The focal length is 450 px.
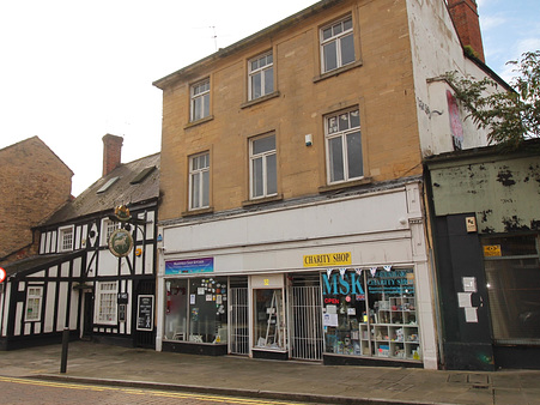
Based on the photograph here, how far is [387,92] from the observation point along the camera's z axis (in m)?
11.9

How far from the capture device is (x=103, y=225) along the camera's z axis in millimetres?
20068

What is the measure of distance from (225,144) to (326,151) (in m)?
3.95

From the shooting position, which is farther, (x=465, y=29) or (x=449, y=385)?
(x=465, y=29)

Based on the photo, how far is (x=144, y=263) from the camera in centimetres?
1738

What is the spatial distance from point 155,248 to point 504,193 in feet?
38.8

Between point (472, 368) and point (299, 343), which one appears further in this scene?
point (299, 343)

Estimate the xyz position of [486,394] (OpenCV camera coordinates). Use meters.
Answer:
(3.58, 3.19, 7.73)

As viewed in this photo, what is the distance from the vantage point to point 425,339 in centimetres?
1042

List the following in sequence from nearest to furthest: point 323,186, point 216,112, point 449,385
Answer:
point 449,385 < point 323,186 < point 216,112

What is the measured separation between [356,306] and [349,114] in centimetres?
522

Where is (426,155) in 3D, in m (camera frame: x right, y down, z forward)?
(3.87, -1.18, 11.34)

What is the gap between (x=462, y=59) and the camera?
49.6 ft

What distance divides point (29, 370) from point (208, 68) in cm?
1146

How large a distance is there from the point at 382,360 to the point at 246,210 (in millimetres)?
5783

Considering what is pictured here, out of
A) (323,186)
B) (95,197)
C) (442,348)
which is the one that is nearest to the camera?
(442,348)

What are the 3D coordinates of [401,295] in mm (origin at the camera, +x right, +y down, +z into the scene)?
(3133, 2216, 10965)

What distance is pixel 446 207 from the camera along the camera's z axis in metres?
10.8

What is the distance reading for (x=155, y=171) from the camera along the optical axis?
21.2 metres

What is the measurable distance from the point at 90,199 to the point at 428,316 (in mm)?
18402

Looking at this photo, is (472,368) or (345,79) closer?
(472,368)

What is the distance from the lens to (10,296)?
17.7 meters

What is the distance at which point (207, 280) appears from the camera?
48.7 ft
